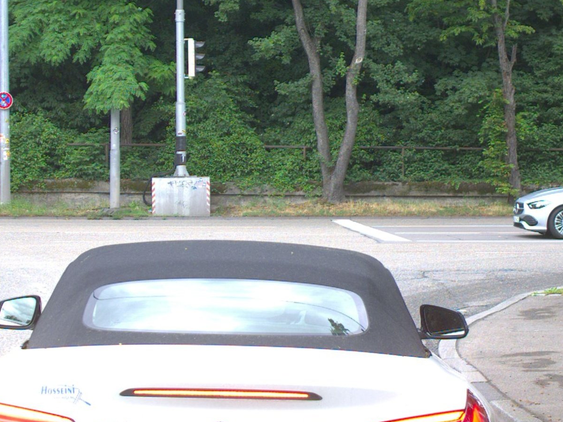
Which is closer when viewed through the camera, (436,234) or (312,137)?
(436,234)

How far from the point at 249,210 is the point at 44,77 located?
6.81 metres

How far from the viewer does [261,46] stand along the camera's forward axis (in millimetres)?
43866

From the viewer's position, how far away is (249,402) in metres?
4.65

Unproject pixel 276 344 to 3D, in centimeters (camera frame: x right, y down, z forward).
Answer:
(-2, 43, 527)

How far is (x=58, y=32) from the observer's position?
40.7 meters

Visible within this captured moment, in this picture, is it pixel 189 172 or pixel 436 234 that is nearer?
pixel 436 234

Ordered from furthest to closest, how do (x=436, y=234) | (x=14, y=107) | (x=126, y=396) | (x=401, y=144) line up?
1. (x=401, y=144)
2. (x=14, y=107)
3. (x=436, y=234)
4. (x=126, y=396)

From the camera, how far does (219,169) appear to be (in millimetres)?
41024

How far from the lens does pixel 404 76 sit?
132 feet

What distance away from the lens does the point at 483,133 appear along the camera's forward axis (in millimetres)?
41400

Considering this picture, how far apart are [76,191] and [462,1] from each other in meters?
11.8

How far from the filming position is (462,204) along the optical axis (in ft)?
134

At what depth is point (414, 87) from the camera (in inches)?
1692

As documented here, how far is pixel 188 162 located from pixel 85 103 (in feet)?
11.7

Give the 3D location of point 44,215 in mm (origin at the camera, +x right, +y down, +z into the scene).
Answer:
(-5705, 102, 38813)

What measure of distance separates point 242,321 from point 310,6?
36.0 meters

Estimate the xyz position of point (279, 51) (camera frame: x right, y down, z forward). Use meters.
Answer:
(-0.04, -3.89, 39.69)

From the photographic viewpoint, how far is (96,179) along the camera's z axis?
40.8 meters

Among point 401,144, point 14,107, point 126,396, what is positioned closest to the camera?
point 126,396

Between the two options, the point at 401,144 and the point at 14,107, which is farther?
the point at 401,144

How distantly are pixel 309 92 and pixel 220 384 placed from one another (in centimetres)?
3593

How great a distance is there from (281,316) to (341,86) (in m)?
36.4
